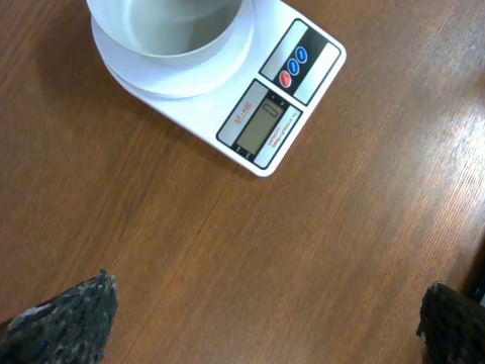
- Could you work out the full three-part move from my fingertips to the scale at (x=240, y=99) (centimetres)?
- 3.0 cm left; 0.8 cm up; 23.5 cm forward
- What distance along the pointing axis separates the jaws from the display (centimetres)?
- Approximately 23.3 cm
- Is the display left or right of the gripper, and by how much (centimetres)?
- 0.5 cm left
